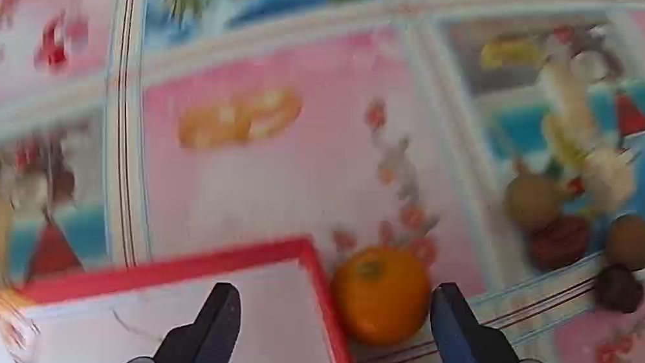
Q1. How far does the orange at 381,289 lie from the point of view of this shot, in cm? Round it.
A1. It's roughly 12 cm from the lens.

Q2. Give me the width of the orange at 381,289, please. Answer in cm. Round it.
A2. It's about 3 cm across.

